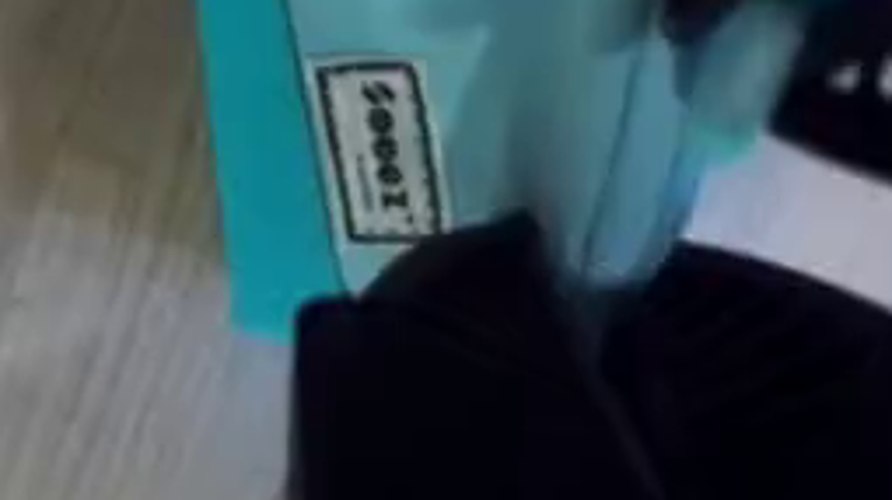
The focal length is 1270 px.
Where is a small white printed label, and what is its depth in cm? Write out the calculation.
Location: (379, 134)
Edge pixels: (328, 157), (435, 141)
Apparent size = sqrt((435 - 328)^2 + (157 - 141)^2) = 108 px
Real size: about 1.7 cm
Distance from the camera = focal length * real size / apparent size = 1270 * 1.7 / 108 = 20.0 cm
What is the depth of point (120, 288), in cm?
24.9
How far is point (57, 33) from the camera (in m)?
0.24
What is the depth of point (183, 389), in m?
0.26
